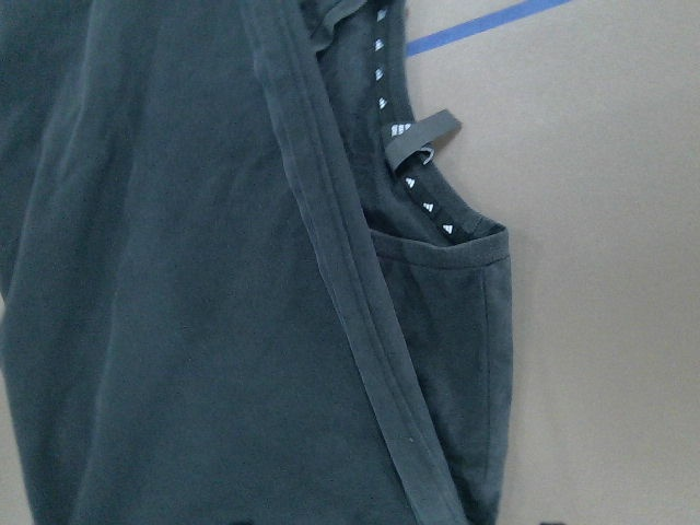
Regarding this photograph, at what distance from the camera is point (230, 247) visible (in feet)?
1.143

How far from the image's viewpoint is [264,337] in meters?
0.334

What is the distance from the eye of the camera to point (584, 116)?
30.4 cm

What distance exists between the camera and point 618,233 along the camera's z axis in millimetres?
295

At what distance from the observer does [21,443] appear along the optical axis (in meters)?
0.373

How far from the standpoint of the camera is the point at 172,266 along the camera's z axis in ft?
1.173

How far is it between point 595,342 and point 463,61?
191 millimetres

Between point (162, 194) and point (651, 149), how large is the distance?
32.2 cm

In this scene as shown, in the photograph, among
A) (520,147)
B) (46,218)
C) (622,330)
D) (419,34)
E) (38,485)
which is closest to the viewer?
(622,330)

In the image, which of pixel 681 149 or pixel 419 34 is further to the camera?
pixel 419 34

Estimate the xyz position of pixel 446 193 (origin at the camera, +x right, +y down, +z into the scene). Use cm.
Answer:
(6.0, -4.2, 31.6)

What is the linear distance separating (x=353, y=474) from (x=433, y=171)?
0.195 metres

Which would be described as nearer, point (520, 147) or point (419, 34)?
point (520, 147)

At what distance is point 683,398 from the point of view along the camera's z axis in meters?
0.279

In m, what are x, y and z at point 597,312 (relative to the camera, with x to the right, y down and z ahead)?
(0.143, 0.030, 0.294)

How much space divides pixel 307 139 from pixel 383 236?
87 millimetres

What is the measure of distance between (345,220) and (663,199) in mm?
186

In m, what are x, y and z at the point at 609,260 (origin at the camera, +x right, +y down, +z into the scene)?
(0.150, 0.000, 0.294)

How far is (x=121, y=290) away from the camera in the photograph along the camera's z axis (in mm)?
367

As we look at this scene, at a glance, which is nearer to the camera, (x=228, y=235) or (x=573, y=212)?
(x=573, y=212)

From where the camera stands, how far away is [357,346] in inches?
12.20

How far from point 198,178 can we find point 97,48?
0.144 meters

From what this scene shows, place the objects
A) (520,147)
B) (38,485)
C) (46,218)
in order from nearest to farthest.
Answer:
1. (520,147)
2. (38,485)
3. (46,218)
